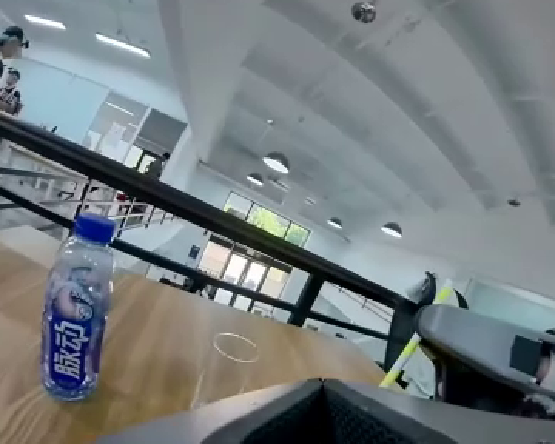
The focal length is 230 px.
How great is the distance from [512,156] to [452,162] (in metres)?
1.117

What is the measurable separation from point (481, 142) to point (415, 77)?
1.491 meters

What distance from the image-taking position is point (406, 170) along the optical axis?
182.46 inches

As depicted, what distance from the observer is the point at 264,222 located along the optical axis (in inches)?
289.64

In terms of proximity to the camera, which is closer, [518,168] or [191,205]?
[191,205]

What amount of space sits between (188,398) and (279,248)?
615mm

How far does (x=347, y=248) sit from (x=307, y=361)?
6.535 meters

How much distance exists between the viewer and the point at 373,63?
9.838 ft

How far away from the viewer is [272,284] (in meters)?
6.868

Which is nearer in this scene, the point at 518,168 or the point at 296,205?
the point at 518,168

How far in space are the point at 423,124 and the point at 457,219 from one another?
9.765ft

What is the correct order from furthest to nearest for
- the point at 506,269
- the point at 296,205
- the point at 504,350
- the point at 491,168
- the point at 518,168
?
the point at 296,205 > the point at 506,269 > the point at 491,168 > the point at 518,168 > the point at 504,350

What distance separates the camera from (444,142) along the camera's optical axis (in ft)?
11.157

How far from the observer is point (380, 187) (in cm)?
573.6

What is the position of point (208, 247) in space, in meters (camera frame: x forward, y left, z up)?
(7.652, 2.259, -0.790)

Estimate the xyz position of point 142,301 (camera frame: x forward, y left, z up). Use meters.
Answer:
(0.507, 0.325, -0.173)

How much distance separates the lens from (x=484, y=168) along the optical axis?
321.9cm

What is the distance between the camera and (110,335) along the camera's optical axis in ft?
1.117

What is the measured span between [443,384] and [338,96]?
14.924 feet

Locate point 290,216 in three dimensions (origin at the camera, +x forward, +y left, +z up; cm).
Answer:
(742.7, -40.7, 17.6)

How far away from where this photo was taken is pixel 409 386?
2.122ft

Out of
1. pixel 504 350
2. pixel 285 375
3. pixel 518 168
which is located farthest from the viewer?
pixel 518 168

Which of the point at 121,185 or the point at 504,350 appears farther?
the point at 121,185
